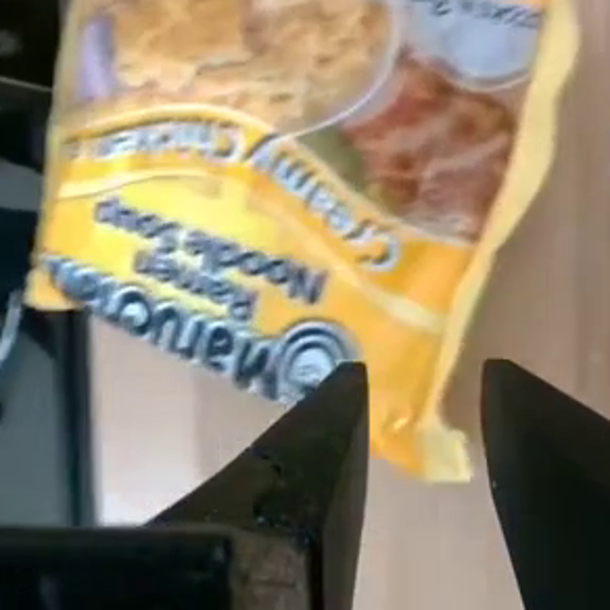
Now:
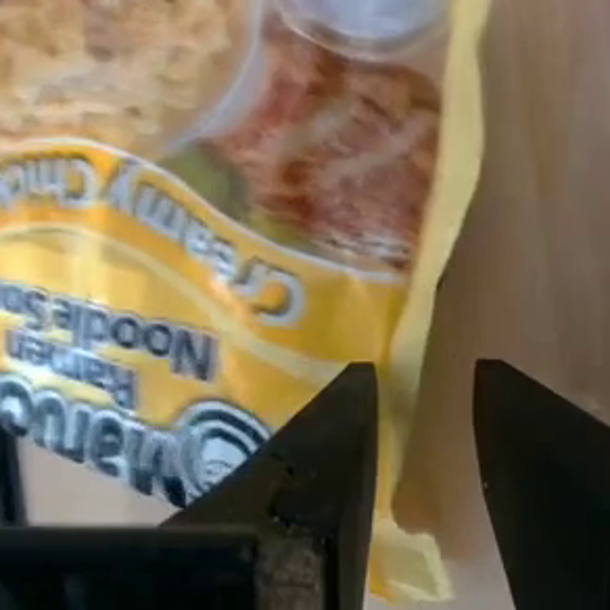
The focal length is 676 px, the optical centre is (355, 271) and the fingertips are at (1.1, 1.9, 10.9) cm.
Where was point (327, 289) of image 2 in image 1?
[417, 248]
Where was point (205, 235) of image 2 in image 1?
[329, 198]
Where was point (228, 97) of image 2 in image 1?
[363, 100]
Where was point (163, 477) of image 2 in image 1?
[263, 375]
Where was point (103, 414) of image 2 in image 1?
[216, 324]
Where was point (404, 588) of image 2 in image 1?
[435, 465]
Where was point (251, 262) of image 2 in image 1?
[363, 223]
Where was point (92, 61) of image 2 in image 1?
[249, 52]
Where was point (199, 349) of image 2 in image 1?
[310, 282]
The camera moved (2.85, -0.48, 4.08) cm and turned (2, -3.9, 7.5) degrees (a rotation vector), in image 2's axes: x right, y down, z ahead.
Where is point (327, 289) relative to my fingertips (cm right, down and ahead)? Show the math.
In image 1: (417, 248)
Lens distortion: small
Without the rotation = (417, 248) rotated by (-2, 3.9, -7.5) degrees = (462, 260)
Disparity in x = 462 - 327 = 135 px
Pixels from centre = 462 - 355 = 107 px
Depth = (focal length × move right - pixels from centre × move ahead) / disparity = (676 × 2.85 - 107 × 4.08) / 135 = (1926.6 - 436.56) / 135 = 1490.04 / 135 = 11.0 cm
Right of the camera = (x - centre x) × depth / focal length = (327 - 355) × 11.0 / 676 = -0.5 cm
Down from the camera = (y - centre y) × depth / focal length = (289 - 271) × 11.0 / 676 = 0.3 cm
From the fingertips = (right, down, depth) - fingertips = (-0.5, 0.3, 11.0) - (1.1, 1.9, 10.9) = (-1.6, -1.6, 0.1) cm
Between the fingers? maybe
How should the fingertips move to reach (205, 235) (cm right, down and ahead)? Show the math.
In image 1: (329, 198)
Lens distortion: small
Without the rotation = (329, 198) rotated by (-2, 3.9, -7.5) degrees = (367, 223)
Disparity in x = 367 - 205 = 162 px
Pixels from centre = 367 - 355 = 12 px
Depth = (focal length × move right - pixels from centre × move ahead) / disparity = (676 × 2.85 - 12 × 4.08) / 162 = (1926.6 - 48.96) / 162 = 1877.64 / 162 = 11.6 cm
Right of the camera = (x - centre x) × depth / focal length = (205 - 355) × 11.6 / 676 = -2.6 cm
Down from the camera = (y - centre y) × depth / focal length = (235 - 271) × 11.6 / 676 = -0.6 cm
From the fingertips = (right, down, depth) - fingertips = (-2.6, -0.6, 11.6) - (1.1, 1.9, 10.9) = (-3.7, -2.5, 0.7) cm
Between the fingers? no
